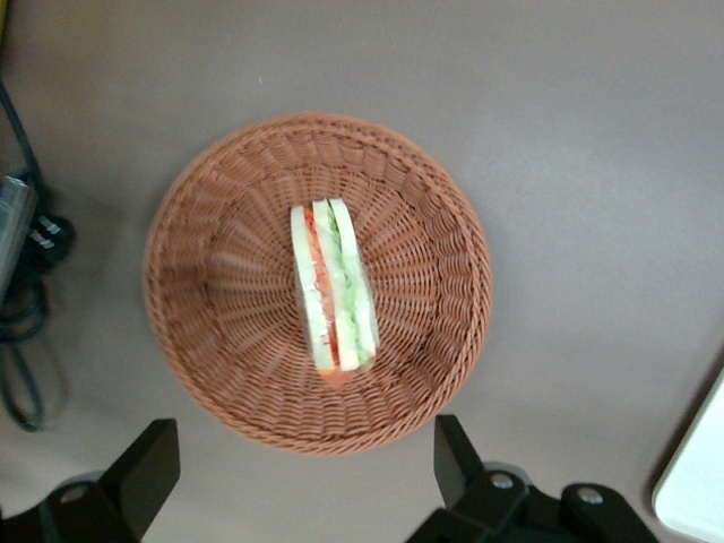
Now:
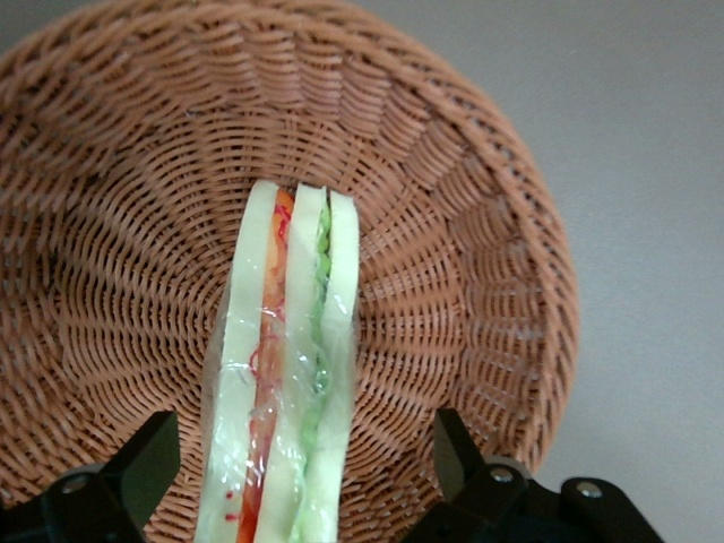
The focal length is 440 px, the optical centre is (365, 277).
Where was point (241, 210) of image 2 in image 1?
[289, 226]
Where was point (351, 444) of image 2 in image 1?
[395, 338]
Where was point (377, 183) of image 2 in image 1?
[354, 186]
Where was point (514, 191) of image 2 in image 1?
[416, 164]
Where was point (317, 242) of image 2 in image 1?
[330, 226]
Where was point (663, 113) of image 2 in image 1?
[502, 84]
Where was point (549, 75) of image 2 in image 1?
[427, 91]
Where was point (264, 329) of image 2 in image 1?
[316, 270]
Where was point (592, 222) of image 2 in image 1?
[487, 160]
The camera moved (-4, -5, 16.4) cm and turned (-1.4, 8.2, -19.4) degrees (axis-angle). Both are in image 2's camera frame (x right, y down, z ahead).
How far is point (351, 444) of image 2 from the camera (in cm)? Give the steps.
In image 1: (395, 338)
Lens distortion: small
Without the rotation = (395, 338) rotated by (1.4, -8.2, 19.4) degrees = (313, 323)
Shift in y = 323 - 444 = -121 px
Pixels from centre = 323 - 277 = 46 px
Depth = (focal length * move down - pixels from centre * move ahead) / shift = (440 * (-5) - 46 * 16.4) / (-121) = (-2200 - 754.4) / (-121) = -2954.4 / (-121) = 24.4 cm
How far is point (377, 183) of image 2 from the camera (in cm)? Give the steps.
In image 1: (354, 186)
Lens distortion: small
Without the rotation = (354, 186) rotated by (1.4, -8.2, 19.4) degrees = (325, 165)
Shift in x = 325 - 377 = -52 px
Pixels from centre = 325 - 365 = -40 px
Depth = (focal length * move right - pixels from centre * move ahead) / shift = (440 * (-4) - (-40) * 16.4) / (-52) = (-1760 - (-656)) / (-52) = -1104 / (-52) = 21.2 cm
